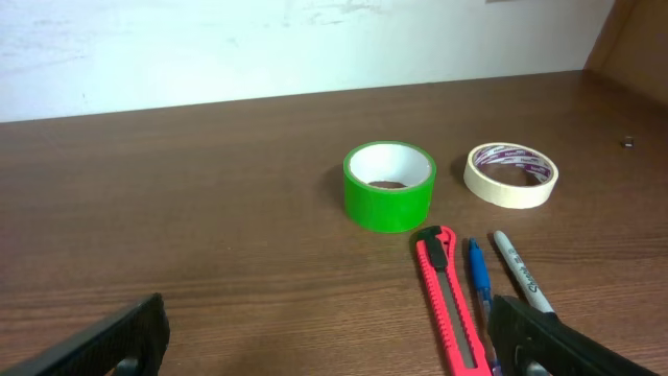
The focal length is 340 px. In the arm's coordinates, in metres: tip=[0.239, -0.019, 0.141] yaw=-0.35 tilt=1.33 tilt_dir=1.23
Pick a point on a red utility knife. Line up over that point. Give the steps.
Red utility knife: at (436, 240)
Spot straight below the gripper: below the image
Gap right in the image ≈ 0.085 m
Gap up in the image ≈ 0.152 m
Image right, in the arm's axes = (cos(yaw), sin(yaw)) = (cos(-0.35), sin(-0.35)) = (0.939, -0.343)
Image up, in the arm's axes = (-sin(yaw), cos(yaw)) = (0.343, 0.939)
Move = gap right × image right + gap up × image up = 0.085 × (0.939, -0.343) + 0.152 × (0.343, 0.939) = (0.132, 0.114) m
Goal = tip + move = (0.239, -0.019) + (0.132, 0.114) = (0.371, 0.095) m
Distance to move = √(0.132² + 0.114²) = 0.174 m
Lined up before the move (within 0.02 m)? 0.174 ≥ 0.02, so no
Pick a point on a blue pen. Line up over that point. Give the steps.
Blue pen: at (478, 267)
Spot straight below the gripper: below the image
Gap right in the image ≈ 0.113 m
Gap up in the image ≈ 0.124 m
Image right, in the arm's axes = (cos(yaw), sin(yaw)) = (cos(-0.35), sin(-0.35)) = (0.939, -0.343)
Image up, in the arm's axes = (-sin(yaw), cos(yaw)) = (0.343, 0.939)
Move = gap right × image right + gap up × image up = 0.113 × (0.939, -0.343) + 0.124 × (0.343, 0.939) = (0.149, 0.078) m
Goal = tip + move = (0.239, -0.019) + (0.149, 0.078) = (0.388, 0.059) m
Distance to move = √(0.149² + 0.078²) = 0.168 m
Lined up before the move (within 0.02 m)? 0.168 ≥ 0.02, so no
